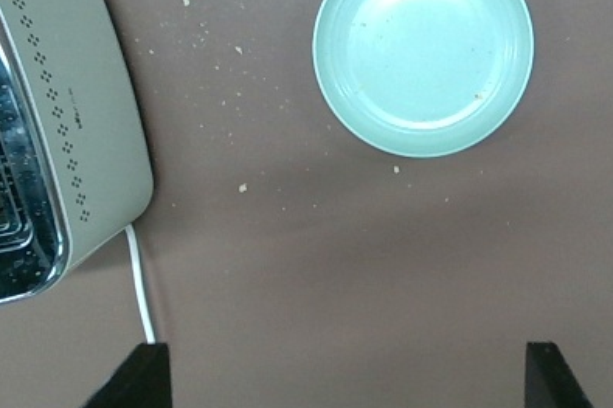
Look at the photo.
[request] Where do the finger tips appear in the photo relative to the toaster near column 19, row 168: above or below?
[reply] below
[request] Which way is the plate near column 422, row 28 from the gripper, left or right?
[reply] right
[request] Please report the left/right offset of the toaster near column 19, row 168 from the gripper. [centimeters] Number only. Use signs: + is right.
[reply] -24
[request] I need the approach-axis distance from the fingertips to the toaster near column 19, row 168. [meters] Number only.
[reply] 0.24
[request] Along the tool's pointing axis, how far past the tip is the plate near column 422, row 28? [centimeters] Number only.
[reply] 40
